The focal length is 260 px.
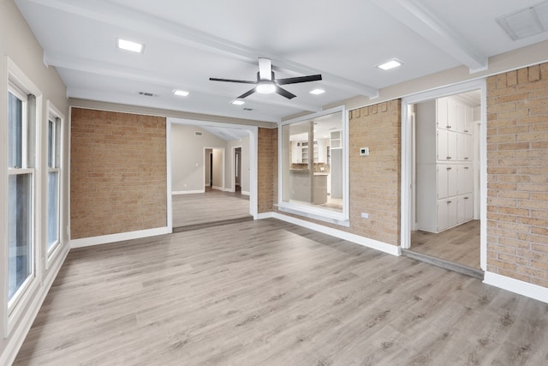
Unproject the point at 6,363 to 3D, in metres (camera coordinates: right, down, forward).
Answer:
(-1.75, 1.18, 1.67)

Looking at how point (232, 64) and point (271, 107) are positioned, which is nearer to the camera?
point (232, 64)

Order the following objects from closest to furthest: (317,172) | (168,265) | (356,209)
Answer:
(168,265) → (356,209) → (317,172)

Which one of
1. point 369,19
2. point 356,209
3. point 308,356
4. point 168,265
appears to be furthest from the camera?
point 356,209

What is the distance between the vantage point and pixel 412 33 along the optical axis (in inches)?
92.1

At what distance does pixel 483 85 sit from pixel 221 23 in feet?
9.66

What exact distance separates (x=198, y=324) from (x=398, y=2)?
2.89m

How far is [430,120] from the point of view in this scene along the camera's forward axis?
187 inches

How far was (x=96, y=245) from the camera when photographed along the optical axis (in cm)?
430

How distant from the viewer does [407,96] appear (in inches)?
146

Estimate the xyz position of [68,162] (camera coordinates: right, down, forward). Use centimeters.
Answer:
(-322, -32, 401)

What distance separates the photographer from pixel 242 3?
1914 mm

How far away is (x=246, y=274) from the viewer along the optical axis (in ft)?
10.3

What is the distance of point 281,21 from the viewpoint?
2.13 metres

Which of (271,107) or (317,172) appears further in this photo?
(317,172)

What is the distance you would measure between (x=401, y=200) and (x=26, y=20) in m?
4.58

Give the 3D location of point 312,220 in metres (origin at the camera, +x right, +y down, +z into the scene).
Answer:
(0.81, 0.81, 5.46)

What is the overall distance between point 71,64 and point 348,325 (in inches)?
150

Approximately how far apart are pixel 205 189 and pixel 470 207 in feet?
35.0

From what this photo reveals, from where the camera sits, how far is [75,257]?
374cm

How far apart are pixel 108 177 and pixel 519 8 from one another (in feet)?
18.2

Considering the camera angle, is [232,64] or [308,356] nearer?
[308,356]

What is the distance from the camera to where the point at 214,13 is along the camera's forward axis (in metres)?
2.03
